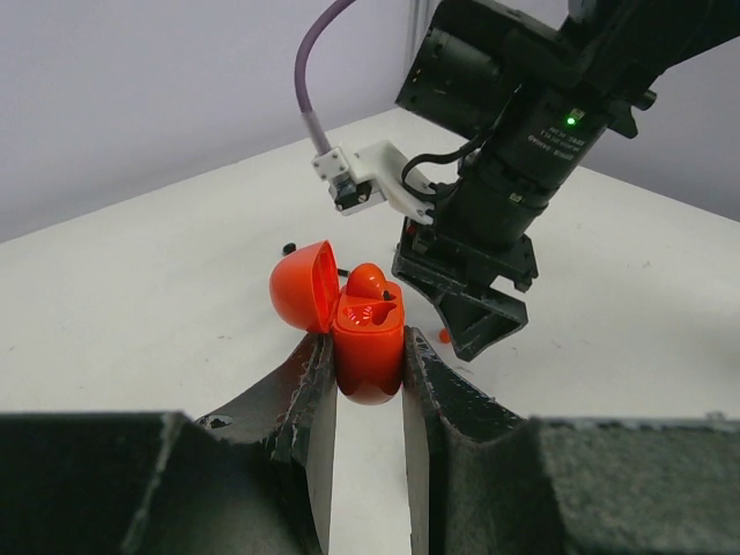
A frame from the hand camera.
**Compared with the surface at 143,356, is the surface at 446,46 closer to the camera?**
Yes.

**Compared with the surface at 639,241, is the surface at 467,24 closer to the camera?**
Yes.

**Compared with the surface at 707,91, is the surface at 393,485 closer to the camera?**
Yes.

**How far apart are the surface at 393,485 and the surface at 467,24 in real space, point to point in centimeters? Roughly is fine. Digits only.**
28

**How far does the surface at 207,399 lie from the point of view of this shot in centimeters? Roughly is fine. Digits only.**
36

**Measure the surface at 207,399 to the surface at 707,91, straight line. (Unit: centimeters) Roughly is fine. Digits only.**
73

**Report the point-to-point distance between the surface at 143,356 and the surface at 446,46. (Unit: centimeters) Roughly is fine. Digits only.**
34

